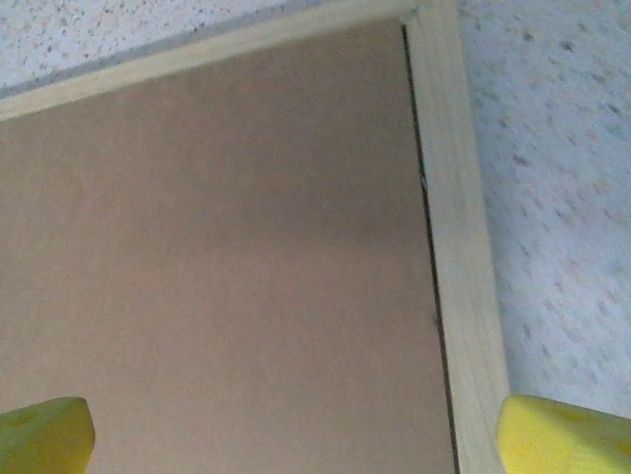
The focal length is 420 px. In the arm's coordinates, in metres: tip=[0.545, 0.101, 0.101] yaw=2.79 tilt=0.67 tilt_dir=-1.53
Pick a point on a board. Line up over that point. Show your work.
Board: at (211, 267)
Going straight down, the gripper lands at: (348, 378)
Offset right in the image ~ -0.057 m
Offset up in the image ~ 0.045 m
Image right, in the arm's axes = (cos(yaw), sin(yaw)) = (cos(2.79), sin(2.79)) = (-0.939, 0.344)
Image up, in the arm's axes = (-sin(yaw), cos(yaw)) = (-0.344, -0.939)
Move = offset right * image right + offset up * image up = -0.057 * (-0.939, 0.344) + 0.045 * (-0.344, -0.939) = (0.038, -0.062) m
Goal = tip + move = (0.545, 0.101) + (0.038, -0.062) = (0.583, 0.039) m
Distance to move = sqrt(0.038**2 + (-0.062)**2) = 0.073 m
Already lined up (within 0.02 m)? 0.073 >= 0.02, so no
